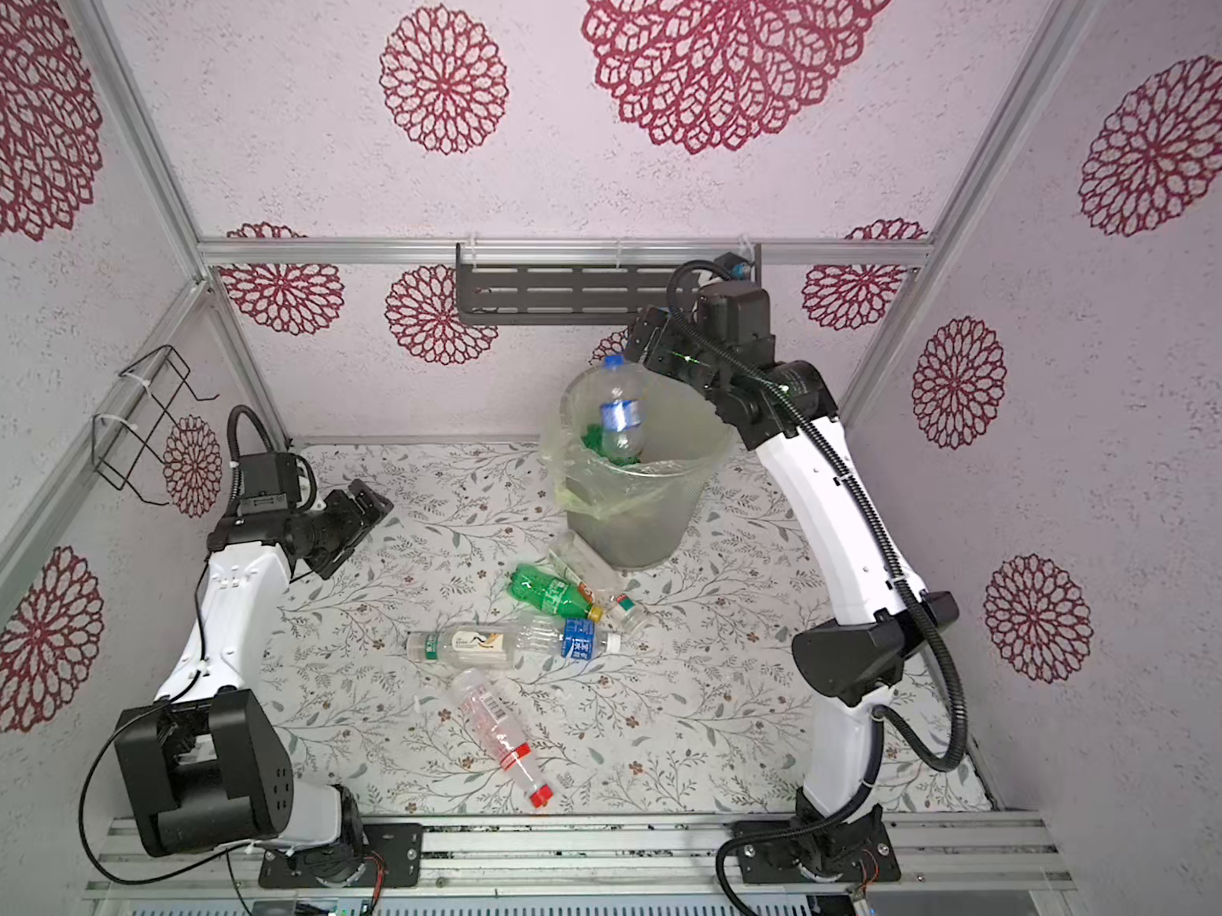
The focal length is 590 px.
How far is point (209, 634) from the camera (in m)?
0.484
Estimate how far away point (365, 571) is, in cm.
103.5
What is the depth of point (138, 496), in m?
0.757
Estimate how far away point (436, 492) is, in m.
1.151
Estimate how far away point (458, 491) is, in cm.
114.9
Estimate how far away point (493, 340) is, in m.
1.102
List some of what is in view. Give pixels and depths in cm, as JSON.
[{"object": "clear bottle red cap", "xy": [501, 730], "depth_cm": 80.8}]
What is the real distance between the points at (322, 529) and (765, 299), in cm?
55.1
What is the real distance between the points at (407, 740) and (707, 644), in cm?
48.7
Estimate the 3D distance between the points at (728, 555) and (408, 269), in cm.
75.2
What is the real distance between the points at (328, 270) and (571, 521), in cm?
60.4
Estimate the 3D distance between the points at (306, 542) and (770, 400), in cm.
49.9
